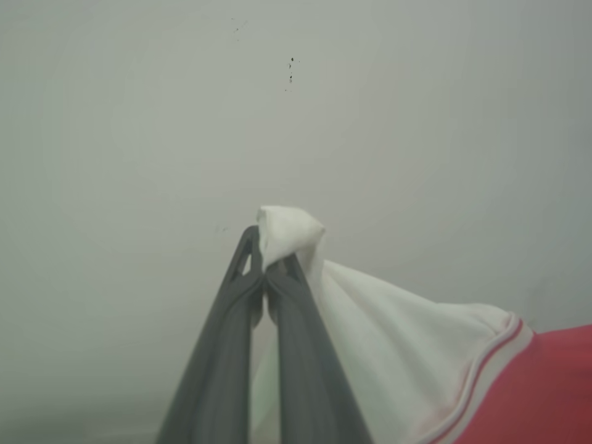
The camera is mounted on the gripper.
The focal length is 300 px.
By my estimate, pixel (208, 108) is 0.467 meters from the camera.
The camera sees pixel (567, 299) at a depth of 0.729 meters.
Measured from the camera, pixel (190, 90) is 0.455 meters away.
Seen from the camera, pixel (14, 209) lies at a depth of 0.446 meters.
The straight-line distance between pixel (529, 271) and pixel (50, 347) is 0.975 meters.
The camera depth at pixel (529, 271) is 0.683 meters.
A straight line from pixel (504, 187) to pixel (208, 108) would be 0.583 meters long.
Behind pixel (50, 347), at a greater camera distance, sits pixel (504, 187), by 0.100 meters.
